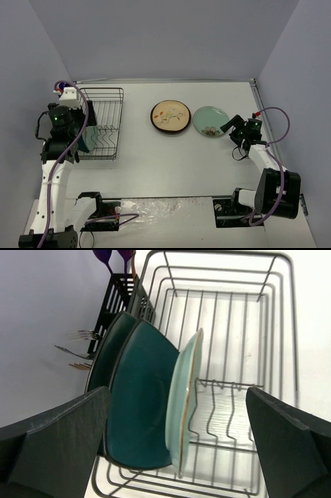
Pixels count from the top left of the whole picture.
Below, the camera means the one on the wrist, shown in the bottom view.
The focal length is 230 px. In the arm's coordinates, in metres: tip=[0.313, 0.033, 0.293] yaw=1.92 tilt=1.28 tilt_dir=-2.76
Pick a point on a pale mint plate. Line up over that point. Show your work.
Pale mint plate: at (185, 391)
Spot straight below the gripper: (188, 415)
Error right in the image ≈ -0.003 m
Error up in the image ≈ 0.022 m
Image right, in the arm's axes = (cos(yaw), sin(yaw)) = (cos(1.92), sin(1.92)) = (-0.342, 0.940)
Image up, in the arm's axes = (-sin(yaw), cos(yaw)) = (-0.940, -0.342)
Move = error right × image right + error up × image up = -0.003 × (-0.342, 0.940) + 0.022 × (-0.940, -0.342) = (-0.020, -0.010) m
Target = tip + move = (0.313, 0.033) + (-0.020, -0.010) = (0.293, 0.023) m
Length of the move = √((-0.020)² + (-0.010)²) = 0.022 m
Lined up before moving (within 0.02 m)? 0.022 ≥ 0.02, so no
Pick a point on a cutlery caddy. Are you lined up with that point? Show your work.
Cutlery caddy: at (121, 290)
Spot straight below the gripper: (188, 415)
Error right in the image ≈ -0.129 m
Error up in the image ≈ 0.234 m
Image right, in the arm's axes = (cos(yaw), sin(yaw)) = (cos(1.92), sin(1.92)) = (-0.342, 0.940)
Image up, in the arm's axes = (-sin(yaw), cos(yaw)) = (-0.940, -0.342)
Move = error right × image right + error up × image up = -0.129 × (-0.342, 0.940) + 0.234 × (-0.940, -0.342) = (-0.176, -0.201) m
Target = tip + move = (0.313, 0.033) + (-0.176, -0.201) = (0.137, -0.168) m
Length of the move = √((-0.176)² + (-0.201)²) = 0.267 m
Lined up (within 0.02 m)? 0.267 ≥ 0.02, so no
